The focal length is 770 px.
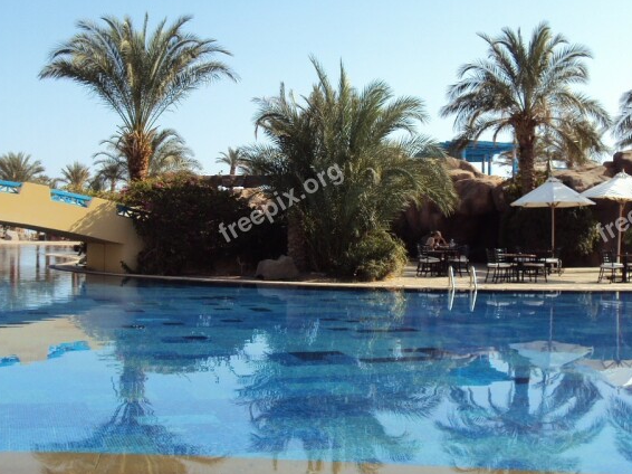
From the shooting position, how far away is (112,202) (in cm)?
2436

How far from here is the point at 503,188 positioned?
27.1m

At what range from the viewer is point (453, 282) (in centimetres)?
1976

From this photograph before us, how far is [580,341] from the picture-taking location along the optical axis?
1189 centimetres

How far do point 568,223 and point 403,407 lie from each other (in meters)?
19.1

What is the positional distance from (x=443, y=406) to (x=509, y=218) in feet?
64.0

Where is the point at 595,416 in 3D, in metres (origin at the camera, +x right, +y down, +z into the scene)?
(2.66, 1.71, 7.35)

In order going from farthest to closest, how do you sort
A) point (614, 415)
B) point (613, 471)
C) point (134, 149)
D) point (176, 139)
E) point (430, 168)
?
point (176, 139) → point (134, 149) → point (430, 168) → point (614, 415) → point (613, 471)

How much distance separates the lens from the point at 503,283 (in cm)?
1984

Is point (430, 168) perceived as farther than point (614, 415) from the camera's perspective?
Yes

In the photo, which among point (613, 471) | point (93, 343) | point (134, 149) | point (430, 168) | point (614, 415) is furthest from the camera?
point (134, 149)

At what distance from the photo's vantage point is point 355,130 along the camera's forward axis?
21.1 meters

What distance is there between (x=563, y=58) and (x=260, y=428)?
20.5 meters

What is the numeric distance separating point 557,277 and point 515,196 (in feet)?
16.7

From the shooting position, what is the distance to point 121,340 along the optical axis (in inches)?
453

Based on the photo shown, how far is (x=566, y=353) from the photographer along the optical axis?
10.8 m

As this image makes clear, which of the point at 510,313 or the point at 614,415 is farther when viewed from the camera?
the point at 510,313

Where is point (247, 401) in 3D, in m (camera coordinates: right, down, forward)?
(-0.69, 1.66, 7.73)

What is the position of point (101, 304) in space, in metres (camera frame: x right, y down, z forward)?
(-4.60, 1.44, 16.38)

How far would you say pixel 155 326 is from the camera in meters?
13.0

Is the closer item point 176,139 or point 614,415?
point 614,415

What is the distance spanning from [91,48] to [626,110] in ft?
63.4

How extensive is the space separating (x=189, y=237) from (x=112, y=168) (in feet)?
67.1
